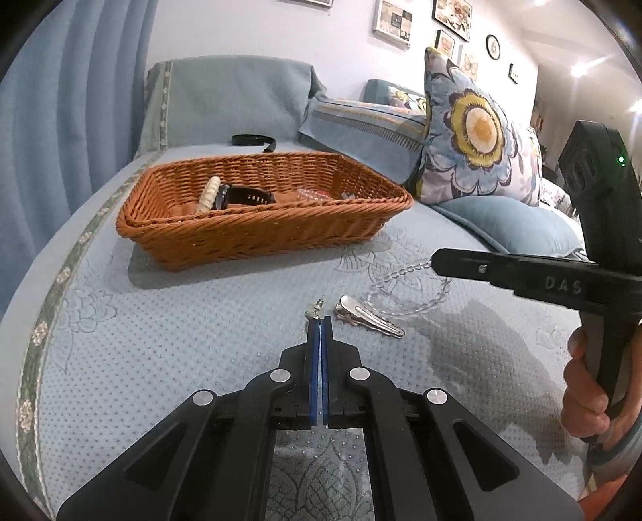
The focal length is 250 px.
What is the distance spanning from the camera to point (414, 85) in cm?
129.1

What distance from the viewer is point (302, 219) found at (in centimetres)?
20.6

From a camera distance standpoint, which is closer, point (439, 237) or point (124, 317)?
point (124, 317)

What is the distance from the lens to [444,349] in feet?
0.552

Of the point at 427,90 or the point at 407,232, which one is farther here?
the point at 427,90

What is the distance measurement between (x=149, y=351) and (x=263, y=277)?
115mm

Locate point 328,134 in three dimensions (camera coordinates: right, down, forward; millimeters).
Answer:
(31, -508, 861)

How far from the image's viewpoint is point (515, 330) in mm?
192

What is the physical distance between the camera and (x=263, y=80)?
0.881 m

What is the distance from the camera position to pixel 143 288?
17.5cm

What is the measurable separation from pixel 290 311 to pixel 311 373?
0.339ft

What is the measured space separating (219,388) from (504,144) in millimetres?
692

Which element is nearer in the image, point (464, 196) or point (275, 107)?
point (464, 196)

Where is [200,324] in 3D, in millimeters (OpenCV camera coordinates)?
(-87, 43, 159)

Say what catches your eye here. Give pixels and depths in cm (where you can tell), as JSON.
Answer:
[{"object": "bracelet", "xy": [405, 297]}, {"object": "silver hair clip", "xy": [367, 319], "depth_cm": 18.0}, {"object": "small earring", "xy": [317, 309]}, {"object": "bed cover", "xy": [193, 329], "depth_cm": 15.5}, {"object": "wicker basket", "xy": [257, 228]}]

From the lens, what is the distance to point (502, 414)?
0.392ft

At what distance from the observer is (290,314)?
0.182 m

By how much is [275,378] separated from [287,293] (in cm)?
12.5
